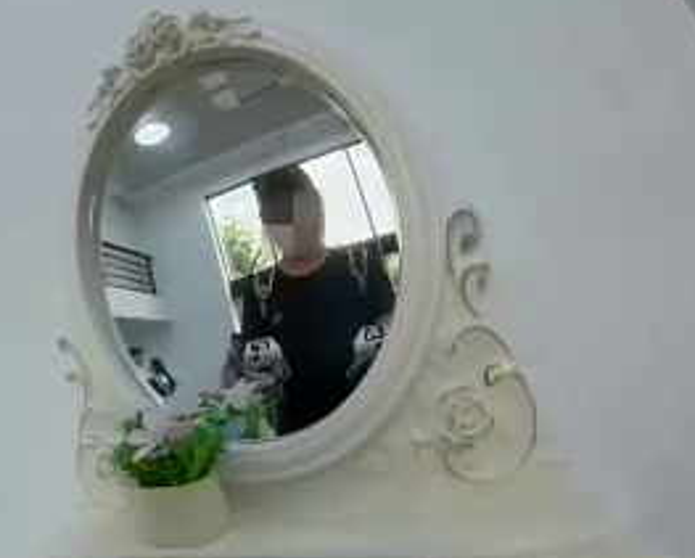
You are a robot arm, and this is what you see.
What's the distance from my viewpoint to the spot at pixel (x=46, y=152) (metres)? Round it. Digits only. 0.60
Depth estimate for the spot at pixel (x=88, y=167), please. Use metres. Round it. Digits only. 0.56
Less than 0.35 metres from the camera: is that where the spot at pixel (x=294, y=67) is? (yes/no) No.
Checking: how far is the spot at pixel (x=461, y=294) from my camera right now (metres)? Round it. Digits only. 0.49
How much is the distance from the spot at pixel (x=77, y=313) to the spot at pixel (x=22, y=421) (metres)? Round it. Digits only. 0.28
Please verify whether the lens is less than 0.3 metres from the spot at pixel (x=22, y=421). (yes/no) No.
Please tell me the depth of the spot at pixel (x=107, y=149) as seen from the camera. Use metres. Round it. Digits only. 0.58
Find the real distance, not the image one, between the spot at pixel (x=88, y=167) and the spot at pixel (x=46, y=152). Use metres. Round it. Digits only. 0.14
